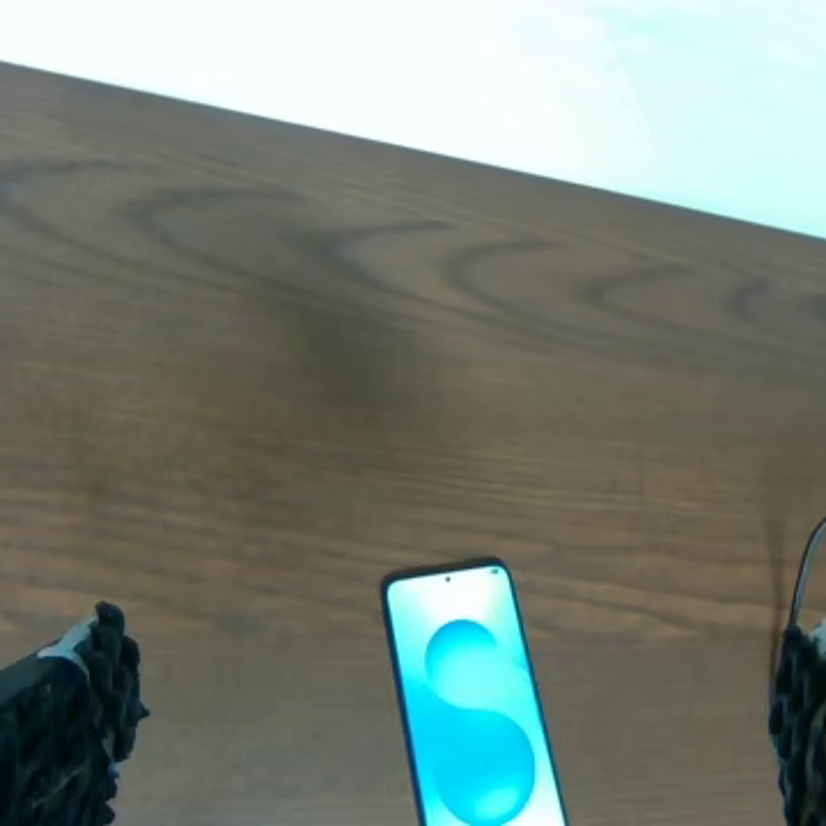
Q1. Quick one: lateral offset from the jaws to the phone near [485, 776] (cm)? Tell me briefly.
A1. It comes to 1.2 centimeters right.

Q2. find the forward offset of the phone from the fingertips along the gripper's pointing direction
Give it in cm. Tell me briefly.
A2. 18.8 centimeters from the fingertips.

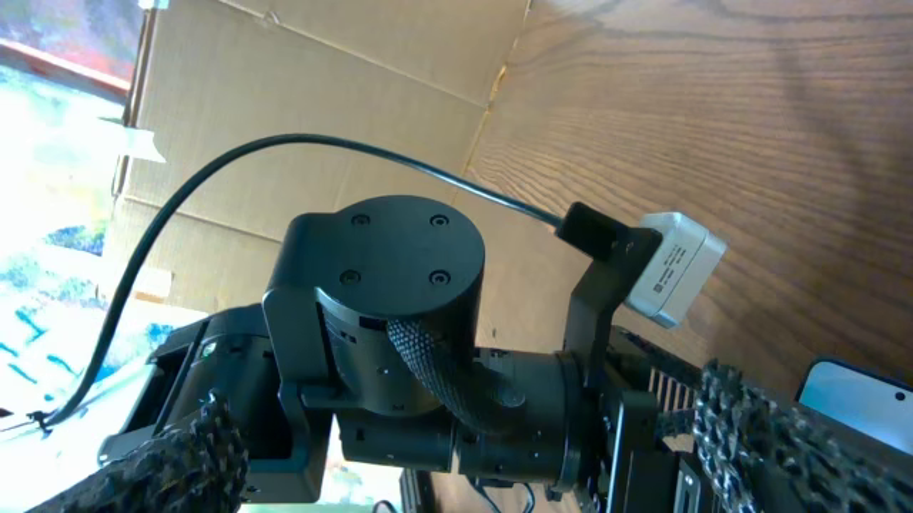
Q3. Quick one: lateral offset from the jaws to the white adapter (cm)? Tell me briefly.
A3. It comes to 9.0 centimeters right.

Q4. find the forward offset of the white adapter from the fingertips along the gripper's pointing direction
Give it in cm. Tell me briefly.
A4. 8.8 centimeters from the fingertips.

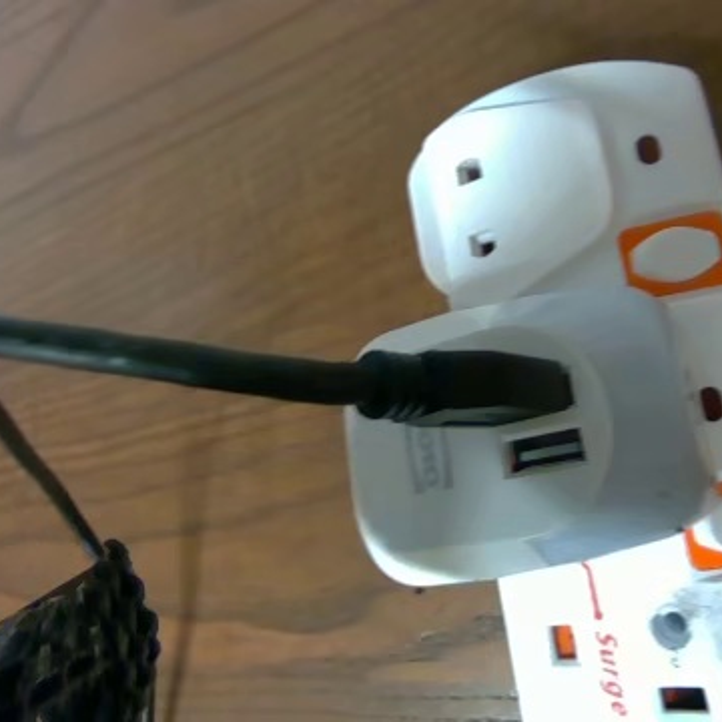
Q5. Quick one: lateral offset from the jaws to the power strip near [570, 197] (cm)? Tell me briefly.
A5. It comes to 2.6 centimeters right.

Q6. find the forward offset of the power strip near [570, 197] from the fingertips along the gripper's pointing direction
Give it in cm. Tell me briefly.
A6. 7.0 centimeters from the fingertips.

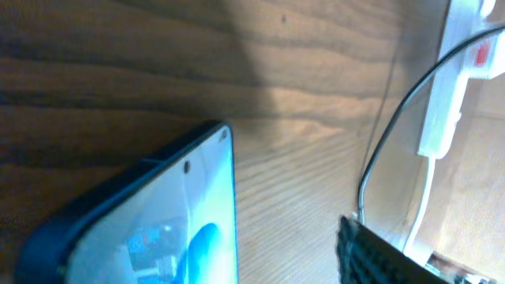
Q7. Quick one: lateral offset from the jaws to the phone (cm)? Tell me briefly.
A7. It comes to 2.8 centimeters left.

